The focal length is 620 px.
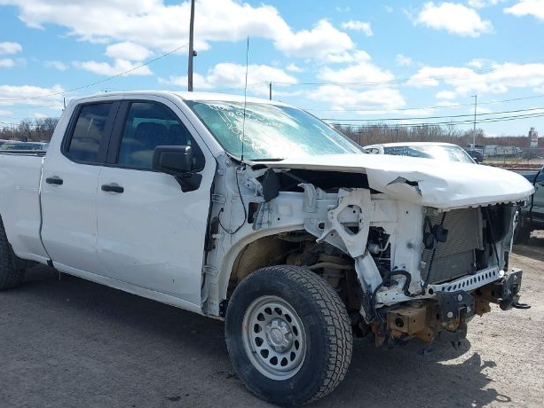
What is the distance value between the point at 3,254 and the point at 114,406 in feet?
10.6

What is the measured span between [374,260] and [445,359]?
1.63 metres

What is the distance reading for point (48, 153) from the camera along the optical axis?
5.81m

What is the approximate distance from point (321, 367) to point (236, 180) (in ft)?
4.65

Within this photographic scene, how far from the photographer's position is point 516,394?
14.2 ft

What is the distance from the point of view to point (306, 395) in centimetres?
381

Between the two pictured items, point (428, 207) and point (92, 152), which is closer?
point (428, 207)

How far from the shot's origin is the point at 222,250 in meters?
4.36

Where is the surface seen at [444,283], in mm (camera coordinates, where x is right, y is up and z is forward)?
(1141, -528, 4125)

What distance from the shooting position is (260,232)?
418 cm

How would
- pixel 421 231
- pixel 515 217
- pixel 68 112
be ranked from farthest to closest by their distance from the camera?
pixel 68 112 → pixel 515 217 → pixel 421 231

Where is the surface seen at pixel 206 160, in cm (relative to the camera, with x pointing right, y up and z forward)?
(-47, 31, 441)

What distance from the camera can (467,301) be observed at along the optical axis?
12.7 feet

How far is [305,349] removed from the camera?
386 centimetres

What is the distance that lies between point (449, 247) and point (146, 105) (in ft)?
8.64

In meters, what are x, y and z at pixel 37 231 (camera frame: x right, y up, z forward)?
(-2.27, -0.26, 5.88)

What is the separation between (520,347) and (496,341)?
8.4 inches

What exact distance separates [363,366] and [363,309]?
1076 mm

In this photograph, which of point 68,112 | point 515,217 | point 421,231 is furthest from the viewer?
point 68,112

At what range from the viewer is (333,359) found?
12.2 ft

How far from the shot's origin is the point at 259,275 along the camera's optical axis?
409 centimetres

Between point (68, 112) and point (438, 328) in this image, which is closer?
point (438, 328)
